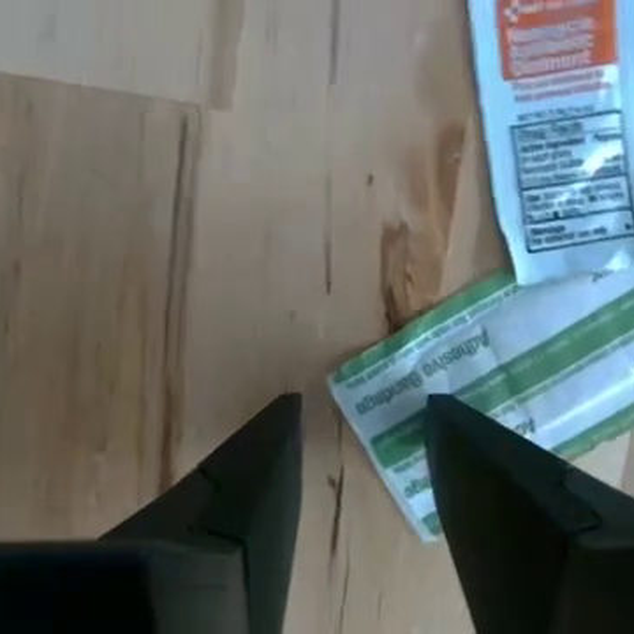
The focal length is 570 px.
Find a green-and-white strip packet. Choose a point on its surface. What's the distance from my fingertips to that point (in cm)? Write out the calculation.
Where the fingertips would meet: pixel (372, 413), depth: about 10.9 cm
Green-and-white strip packet: pixel (571, 354), depth: about 10.8 cm
Forward = object depth - fingertip depth = 10.8 - 10.9 = -0.1 cm
Right of the fingertips: about 3.8 cm
Down from the fingertips: about -1.1 cm
Distance = sqrt(forward^2 + right^2 + down^2) = sqrt((-0.1)^2 + 3.8^2 + (-1.1)^2) = 4.0 cm
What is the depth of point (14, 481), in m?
0.10
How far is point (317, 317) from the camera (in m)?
0.10
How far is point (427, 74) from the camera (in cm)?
10.1
